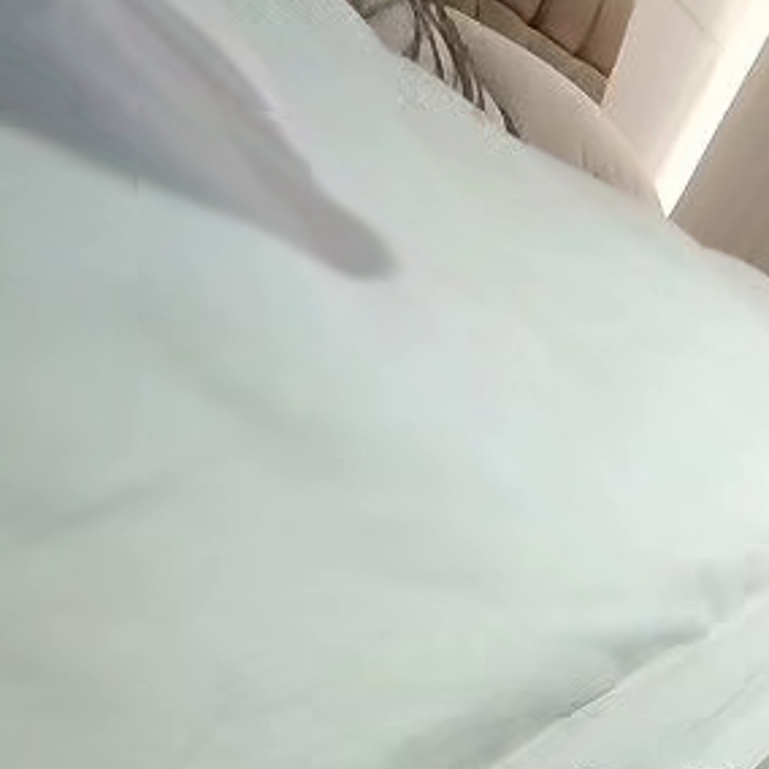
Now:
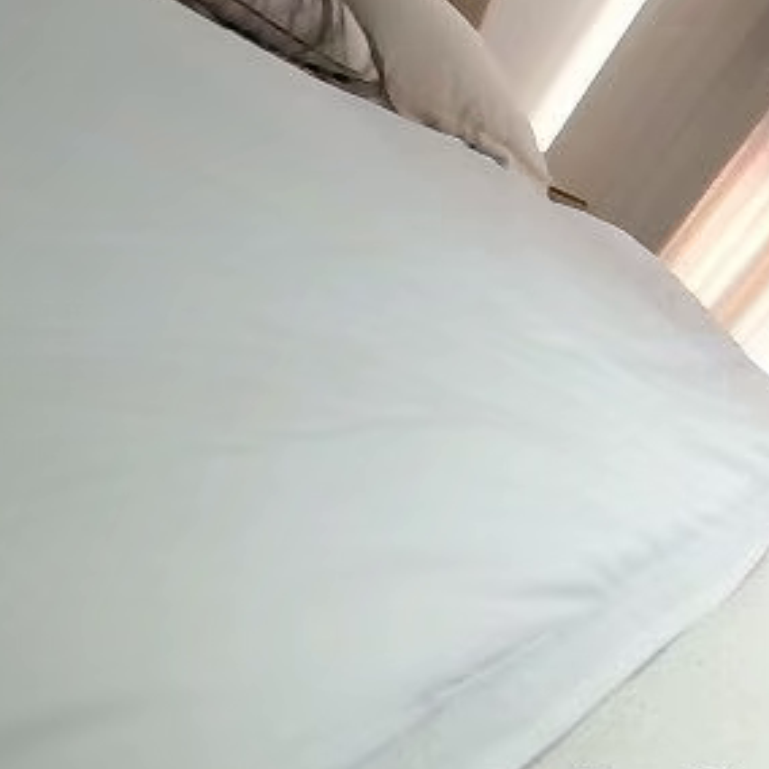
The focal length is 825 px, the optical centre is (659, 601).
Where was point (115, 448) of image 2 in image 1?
[318, 304]
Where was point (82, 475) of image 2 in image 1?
[286, 323]
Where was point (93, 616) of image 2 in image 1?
[305, 452]
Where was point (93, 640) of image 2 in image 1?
[306, 475]
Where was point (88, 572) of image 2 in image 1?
[297, 410]
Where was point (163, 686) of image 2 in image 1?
[388, 527]
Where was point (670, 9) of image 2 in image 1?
out of view
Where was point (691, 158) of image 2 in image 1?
out of view
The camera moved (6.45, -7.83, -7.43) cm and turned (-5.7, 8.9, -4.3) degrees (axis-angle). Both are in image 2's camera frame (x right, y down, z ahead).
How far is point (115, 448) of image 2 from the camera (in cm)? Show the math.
Match in image 1: (318, 304)
Lens distortion: small
Corrected for the turn = (318, 304) rotated by (5.7, -8.9, 4.3) degrees = (166, 144)
Shift in y = 144 - 448 = -304 px
Pixels from centre = 144 - 601 = -457 px
Depth = (focal length * move down - pixels from centre * move ahead) / shift = (825 * (-7.83) - (-457) * (-7.43)) / (-304) = (-6459.75 - 3395.51) / (-304) = -9855.26 / (-304) = 32.4 cm
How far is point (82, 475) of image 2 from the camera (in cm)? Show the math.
Match in image 1: (286, 323)
Lens distortion: small
Corrected for the turn = (286, 323) rotated by (5.7, -8.9, 4.3) degrees = (126, 161)
Shift in y = 161 - 475 = -314 px
Pixels from centre = 161 - 601 = -440 px
Depth = (focal length * move down - pixels from centre * move ahead) / shift = (825 * (-7.83) - (-440) * (-7.43)) / (-314) = (-6459.75 - 3269.2) / (-314) = -9728.95 / (-314) = 31.0 cm
